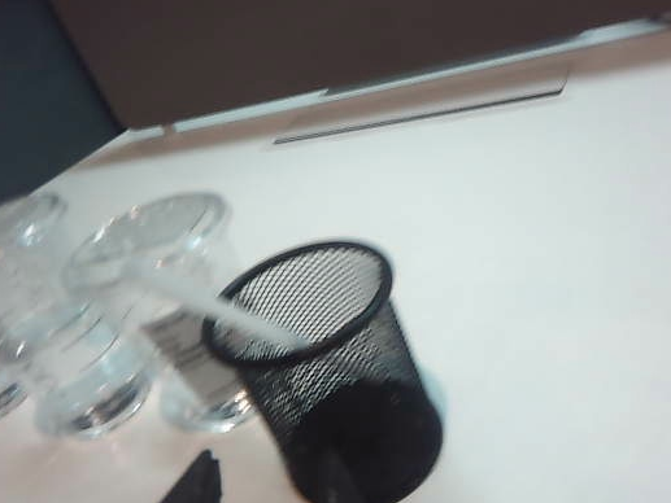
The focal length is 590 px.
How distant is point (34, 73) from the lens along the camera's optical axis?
10.314ft

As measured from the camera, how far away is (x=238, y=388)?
0.338m

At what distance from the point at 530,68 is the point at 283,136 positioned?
1.064 feet

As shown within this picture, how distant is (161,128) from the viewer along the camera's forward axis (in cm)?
110.2

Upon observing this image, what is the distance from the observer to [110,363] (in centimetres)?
37.7

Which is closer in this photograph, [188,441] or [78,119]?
[188,441]

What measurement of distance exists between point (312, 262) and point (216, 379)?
91mm

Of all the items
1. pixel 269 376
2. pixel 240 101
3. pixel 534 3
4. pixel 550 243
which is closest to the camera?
pixel 269 376

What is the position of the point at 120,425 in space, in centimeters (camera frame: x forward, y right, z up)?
(39.0, -14.2, -11.5)

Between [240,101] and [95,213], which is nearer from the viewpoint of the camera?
[95,213]

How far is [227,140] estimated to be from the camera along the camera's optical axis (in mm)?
891

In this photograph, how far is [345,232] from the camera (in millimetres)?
511

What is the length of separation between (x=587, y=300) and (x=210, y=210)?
0.714 ft

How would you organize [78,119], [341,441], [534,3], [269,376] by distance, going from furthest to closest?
[78,119] > [534,3] > [341,441] > [269,376]

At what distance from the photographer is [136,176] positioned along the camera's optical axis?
0.893 meters

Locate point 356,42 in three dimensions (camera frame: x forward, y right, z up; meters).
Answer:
(0.804, 0.028, 0.286)

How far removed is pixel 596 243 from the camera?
38.1 cm

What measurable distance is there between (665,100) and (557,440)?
0.374 metres

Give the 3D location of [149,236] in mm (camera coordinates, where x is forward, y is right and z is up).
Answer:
(310, -98, 8)

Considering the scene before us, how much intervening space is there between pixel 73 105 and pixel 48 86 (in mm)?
169

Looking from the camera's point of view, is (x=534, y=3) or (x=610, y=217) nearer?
(x=610, y=217)

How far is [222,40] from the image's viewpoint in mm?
885

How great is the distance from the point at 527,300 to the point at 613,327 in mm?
52
